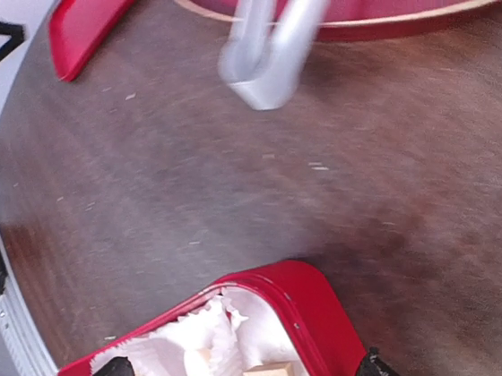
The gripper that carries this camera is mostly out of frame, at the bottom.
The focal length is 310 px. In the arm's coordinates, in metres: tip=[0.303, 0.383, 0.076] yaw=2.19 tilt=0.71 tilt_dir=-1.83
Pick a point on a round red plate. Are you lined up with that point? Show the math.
Round red plate: at (386, 24)
Going straight down, the gripper lands at: (301, 331)
Offset right in the image: about 0.058 m
Offset up in the image: about 0.139 m
Image right, in the arm's axes = (cos(yaw), sin(yaw)) = (cos(2.19), sin(2.19)) = (-0.580, 0.814)
Image up, in the arm's axes = (-sin(yaw), cos(yaw)) = (-0.814, -0.580)
Move = offset right * image right + offset up * image up = 0.058 * (-0.580, 0.814) + 0.139 * (-0.814, -0.580) = (-0.147, -0.033) m
Target = tip + move = (0.303, 0.383) + (-0.147, -0.033) = (0.156, 0.350) m
Distance to move = sqrt((-0.147)^2 + (-0.033)^2) = 0.151 m
Lined up (within 0.02 m)? 0.151 >= 0.02, so no
